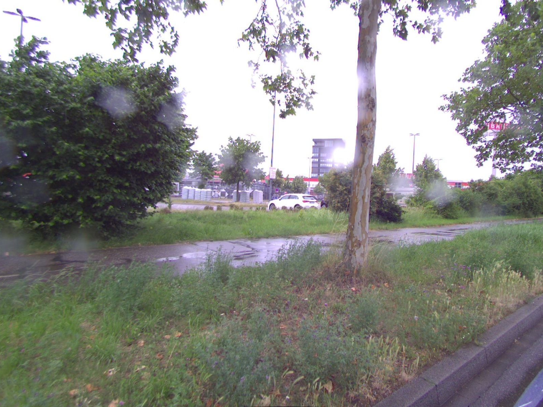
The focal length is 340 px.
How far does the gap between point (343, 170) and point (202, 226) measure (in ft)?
28.4

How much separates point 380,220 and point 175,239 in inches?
466

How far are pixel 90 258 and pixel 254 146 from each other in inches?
1205

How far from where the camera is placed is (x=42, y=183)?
8.88 metres

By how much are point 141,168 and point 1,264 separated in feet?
10.6

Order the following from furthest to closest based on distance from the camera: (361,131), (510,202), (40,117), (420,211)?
(510,202), (420,211), (40,117), (361,131)

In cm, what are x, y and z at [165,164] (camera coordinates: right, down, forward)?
(-305, -108, 982)

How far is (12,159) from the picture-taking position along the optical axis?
25.9ft

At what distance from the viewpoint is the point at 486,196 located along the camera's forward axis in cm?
2489

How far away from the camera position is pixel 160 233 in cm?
979

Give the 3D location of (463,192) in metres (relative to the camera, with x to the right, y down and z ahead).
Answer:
(13.43, -0.76, 22.94)

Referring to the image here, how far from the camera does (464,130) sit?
1424cm

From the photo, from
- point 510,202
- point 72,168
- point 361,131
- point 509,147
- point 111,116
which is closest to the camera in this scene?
point 361,131

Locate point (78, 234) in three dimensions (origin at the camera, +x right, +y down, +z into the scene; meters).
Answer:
(-4.86, 0.76, 8.72)

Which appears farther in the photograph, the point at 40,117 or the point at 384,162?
the point at 384,162

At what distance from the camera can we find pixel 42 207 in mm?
8312

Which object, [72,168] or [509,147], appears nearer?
[72,168]

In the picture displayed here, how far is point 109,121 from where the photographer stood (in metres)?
9.06

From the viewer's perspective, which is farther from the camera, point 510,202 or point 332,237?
point 510,202

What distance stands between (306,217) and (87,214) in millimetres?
9385

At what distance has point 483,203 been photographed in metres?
27.5

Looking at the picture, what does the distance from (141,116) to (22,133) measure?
97.2 inches

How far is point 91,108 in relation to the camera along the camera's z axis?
8.06 meters
